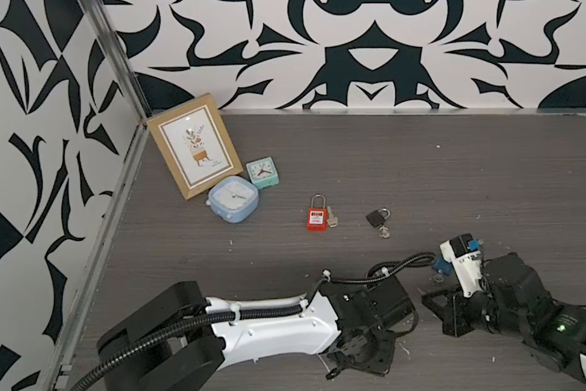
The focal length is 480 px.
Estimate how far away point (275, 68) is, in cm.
119.1
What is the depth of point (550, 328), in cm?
61.9
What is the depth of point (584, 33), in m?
1.122
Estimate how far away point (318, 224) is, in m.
1.009
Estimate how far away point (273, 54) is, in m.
1.151
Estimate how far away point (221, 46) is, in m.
1.134
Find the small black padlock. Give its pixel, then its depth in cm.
(377, 218), 103.4 cm
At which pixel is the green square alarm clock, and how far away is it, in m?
(263, 172), 1.091 m
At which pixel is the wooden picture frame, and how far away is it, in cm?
(198, 148), 105.0 cm
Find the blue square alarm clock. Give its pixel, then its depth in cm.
(234, 199), 102.5 cm
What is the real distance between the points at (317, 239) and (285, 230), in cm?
7.6
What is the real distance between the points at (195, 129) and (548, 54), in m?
0.845
